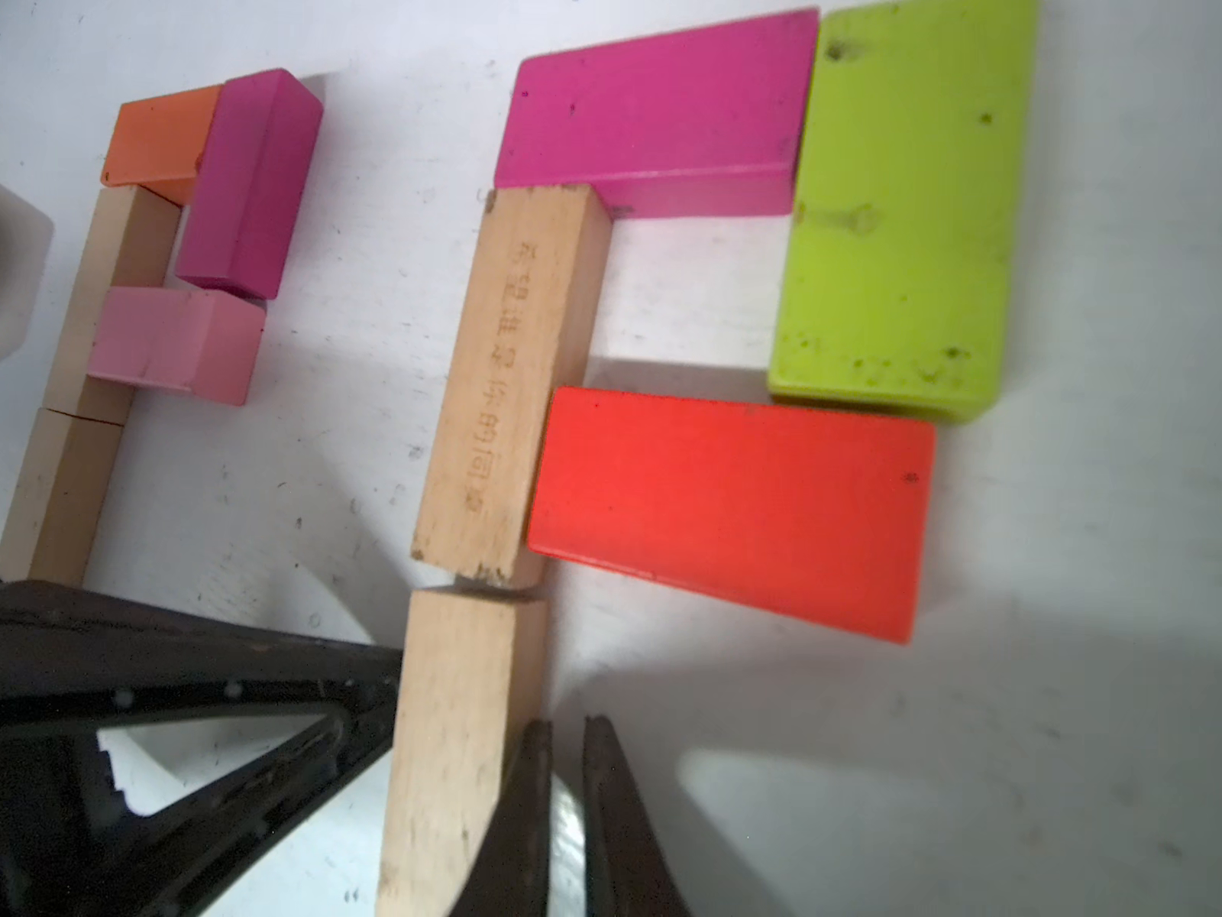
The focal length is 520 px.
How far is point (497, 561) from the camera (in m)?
0.098
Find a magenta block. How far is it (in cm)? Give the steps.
Pixel: (268, 112)
Edges: (223, 290), (278, 70)
Size in pixels = sqrt((278 - 223)^2 + (290 - 70)^2) = 227 px
Real size: about 6.1 cm
Depth = focal length * real size / size in pixels = 520 * 6.1 / 227 = 14.0 cm
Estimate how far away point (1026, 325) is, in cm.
8.2
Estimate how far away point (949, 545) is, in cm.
8.2
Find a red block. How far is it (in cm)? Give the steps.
Pixel: (767, 507)
Edges: (540, 465), (921, 534)
Size in pixels = sqrt((921 - 540)^2 + (534 - 465)^2) = 387 px
Real size: about 6.0 cm
Depth = focal length * real size / size in pixels = 520 * 6.0 / 387 = 8.1 cm
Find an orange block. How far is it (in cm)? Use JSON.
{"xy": [156, 147], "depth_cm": 17.1}
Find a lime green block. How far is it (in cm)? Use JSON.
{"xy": [894, 297], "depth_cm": 7.8}
